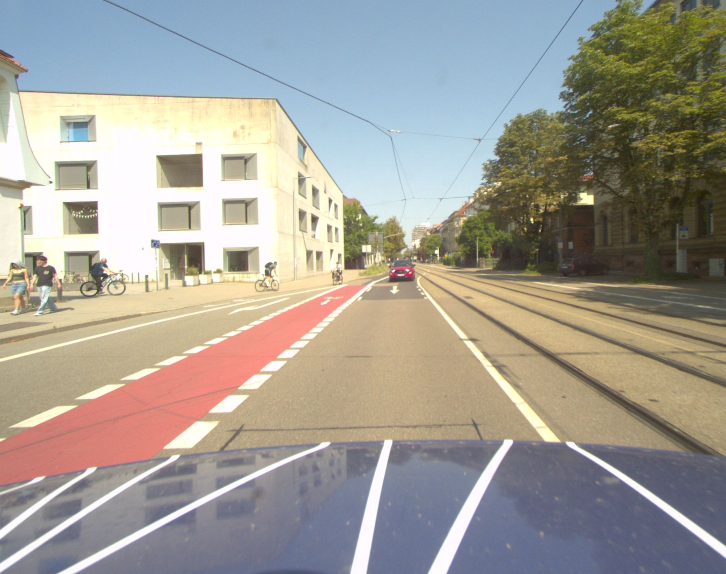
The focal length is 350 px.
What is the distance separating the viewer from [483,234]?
187 ft

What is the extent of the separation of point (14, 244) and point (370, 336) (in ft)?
41.7

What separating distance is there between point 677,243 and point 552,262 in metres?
10.5

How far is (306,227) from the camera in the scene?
112 feet

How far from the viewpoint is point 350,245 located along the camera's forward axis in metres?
58.2

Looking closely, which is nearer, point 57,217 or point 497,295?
point 497,295

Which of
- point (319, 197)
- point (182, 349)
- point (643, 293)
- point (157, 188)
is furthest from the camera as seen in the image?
point (319, 197)

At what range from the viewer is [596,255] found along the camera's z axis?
3389 centimetres

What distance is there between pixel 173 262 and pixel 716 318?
3193 cm

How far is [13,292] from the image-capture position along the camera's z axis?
1172 centimetres

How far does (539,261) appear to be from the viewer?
33.5 meters

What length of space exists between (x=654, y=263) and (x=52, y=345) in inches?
958

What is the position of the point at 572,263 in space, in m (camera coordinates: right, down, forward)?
(16.13, -1.86, 26.01)

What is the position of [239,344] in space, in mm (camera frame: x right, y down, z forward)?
(-2541, 1185, 7741)

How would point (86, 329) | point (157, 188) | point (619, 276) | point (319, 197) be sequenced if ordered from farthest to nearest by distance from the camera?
point (319, 197), point (157, 188), point (619, 276), point (86, 329)

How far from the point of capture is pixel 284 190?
90.2ft

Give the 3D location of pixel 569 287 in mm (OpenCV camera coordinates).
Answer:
(9591, 39, 15732)

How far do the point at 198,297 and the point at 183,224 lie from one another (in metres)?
12.0

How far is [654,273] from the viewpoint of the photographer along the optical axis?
17.6m

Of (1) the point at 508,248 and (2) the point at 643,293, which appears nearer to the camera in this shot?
(2) the point at 643,293

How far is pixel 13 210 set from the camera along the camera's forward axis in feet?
40.7

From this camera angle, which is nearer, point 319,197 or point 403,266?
point 403,266

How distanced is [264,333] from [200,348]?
1.57 metres
